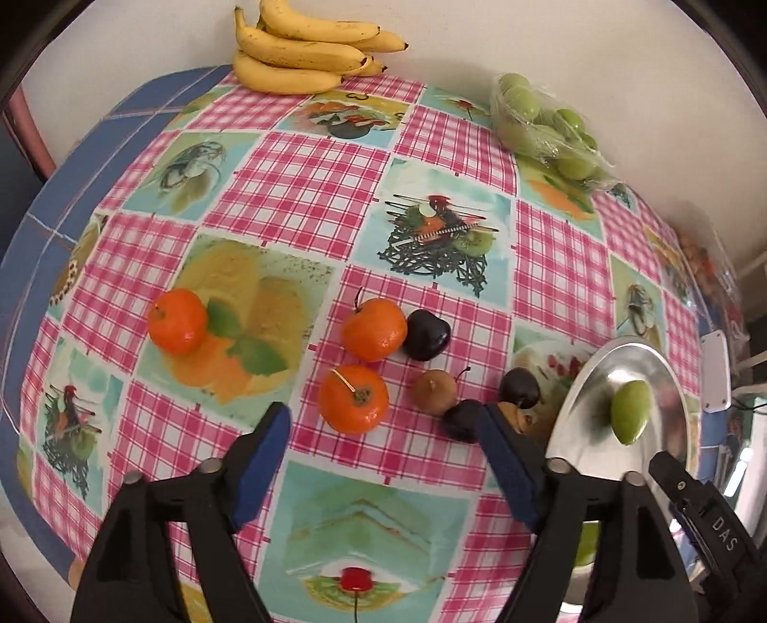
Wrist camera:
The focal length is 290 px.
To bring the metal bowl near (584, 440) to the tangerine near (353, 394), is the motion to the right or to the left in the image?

left

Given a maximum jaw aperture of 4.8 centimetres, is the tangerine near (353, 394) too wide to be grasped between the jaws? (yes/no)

no

